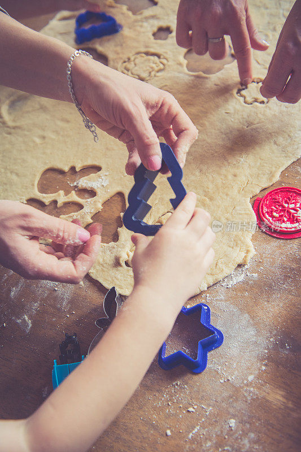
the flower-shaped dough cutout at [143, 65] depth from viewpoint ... 52.0 cm
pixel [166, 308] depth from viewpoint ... 30.3 cm
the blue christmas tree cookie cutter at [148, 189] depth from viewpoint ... 33.9 cm
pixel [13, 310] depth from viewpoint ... 39.4 cm
